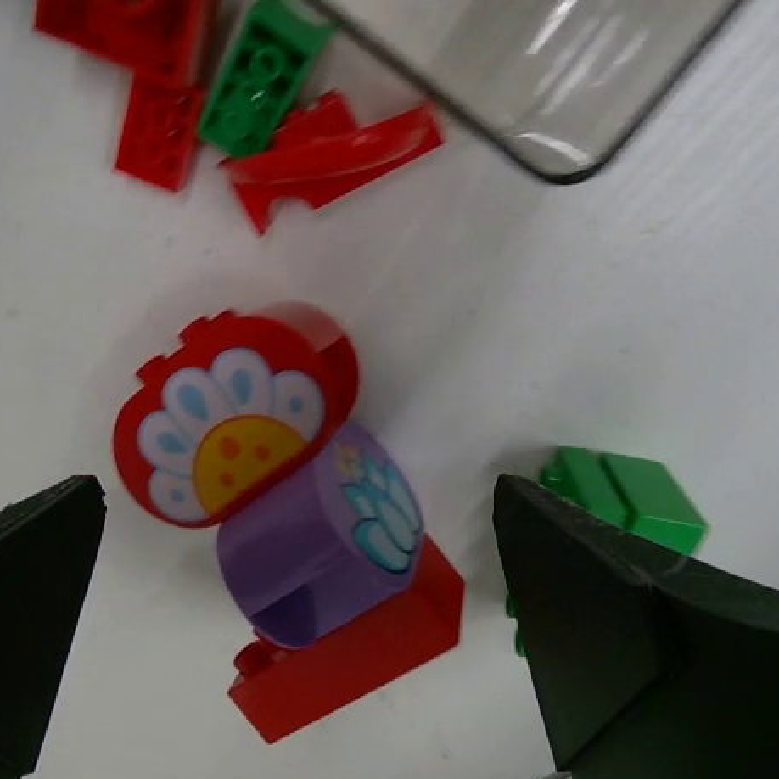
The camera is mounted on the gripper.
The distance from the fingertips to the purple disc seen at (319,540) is 1.3 cm.
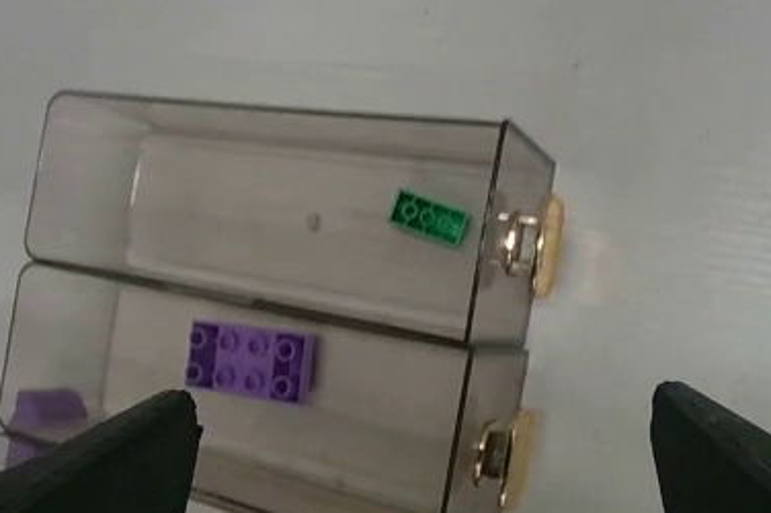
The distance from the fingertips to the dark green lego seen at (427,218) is 20.3 cm.
